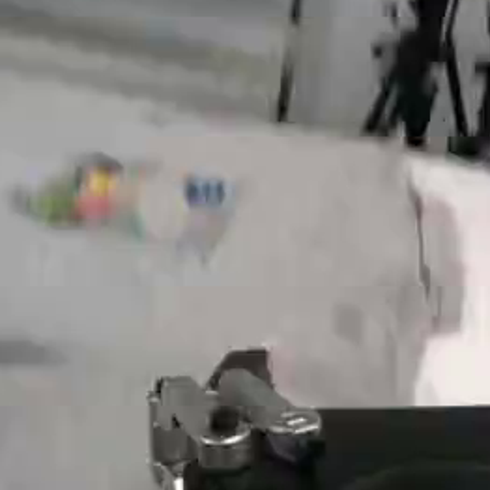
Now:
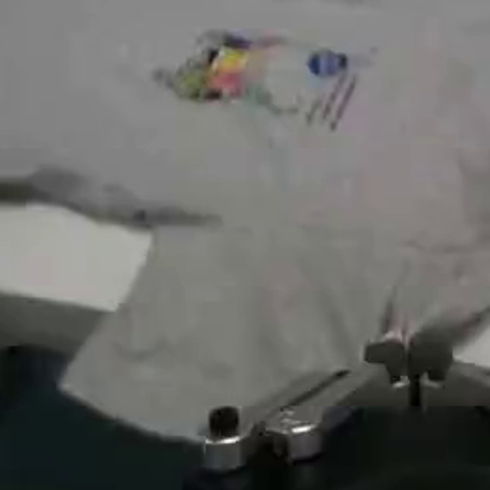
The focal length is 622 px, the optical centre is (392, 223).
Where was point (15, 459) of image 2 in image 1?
out of view
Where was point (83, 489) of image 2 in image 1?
out of view
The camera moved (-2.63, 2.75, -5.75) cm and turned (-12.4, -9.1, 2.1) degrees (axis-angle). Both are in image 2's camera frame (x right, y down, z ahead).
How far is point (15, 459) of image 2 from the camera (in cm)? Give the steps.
In image 1: out of view, so can't triangulate
Estimated depth: about 94.9 cm
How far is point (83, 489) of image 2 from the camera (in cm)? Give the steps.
In image 1: out of view, so can't triangulate
Estimated depth: about 92.1 cm
